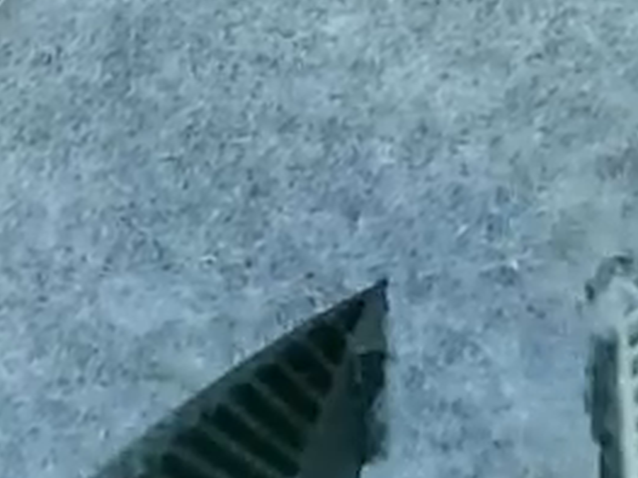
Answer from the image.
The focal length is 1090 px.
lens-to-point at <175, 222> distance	177 millimeters.
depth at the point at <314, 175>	169 millimeters.
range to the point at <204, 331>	172 millimeters.
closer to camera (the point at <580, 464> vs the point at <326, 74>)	The point at <580, 464>.
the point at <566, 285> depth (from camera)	151 millimeters.
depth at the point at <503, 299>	154 millimeters.
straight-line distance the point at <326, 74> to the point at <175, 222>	34 millimeters.
